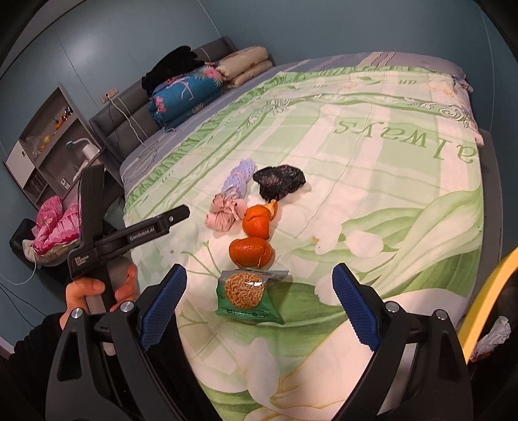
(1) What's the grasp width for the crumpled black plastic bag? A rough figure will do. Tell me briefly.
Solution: My estimate is 5 cm.
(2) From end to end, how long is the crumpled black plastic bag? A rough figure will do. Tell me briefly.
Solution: Maybe 8 cm.
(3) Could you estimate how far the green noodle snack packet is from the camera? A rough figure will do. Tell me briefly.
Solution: 20 cm from the camera.
